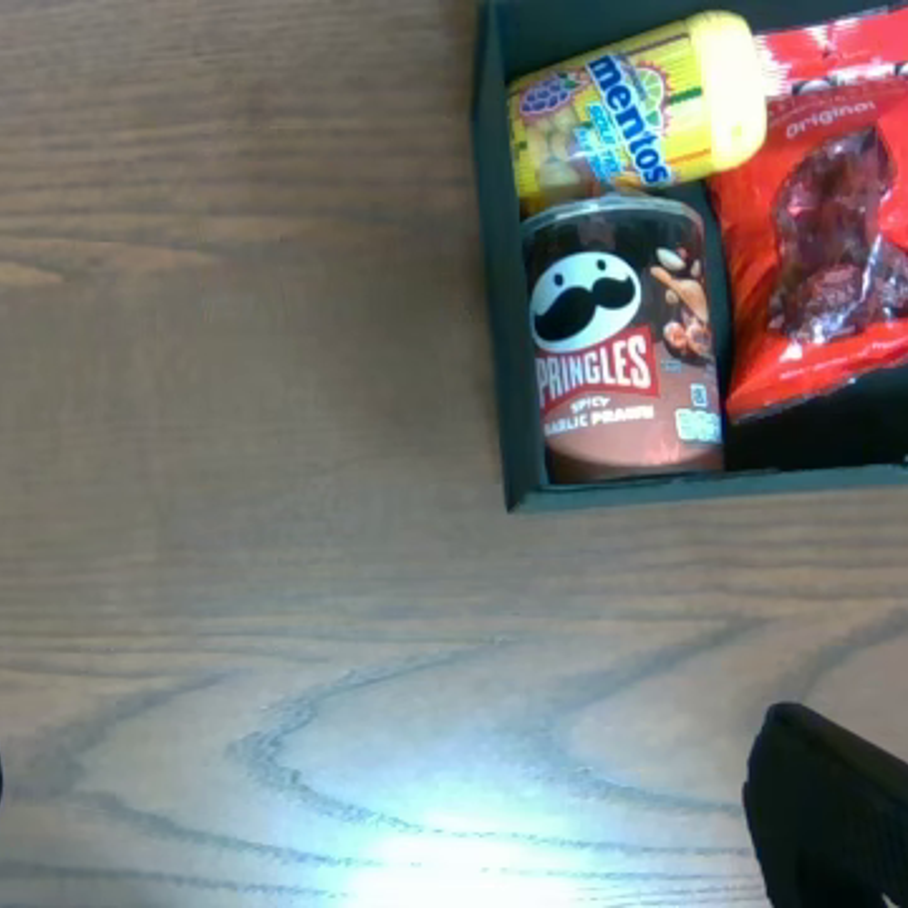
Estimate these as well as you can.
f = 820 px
- Is the right half of the image free of the container @ [619, 306]?
- No
- Would the container @ [619, 306] appear on the left or right if this photo were shown unmirrored?
- Right
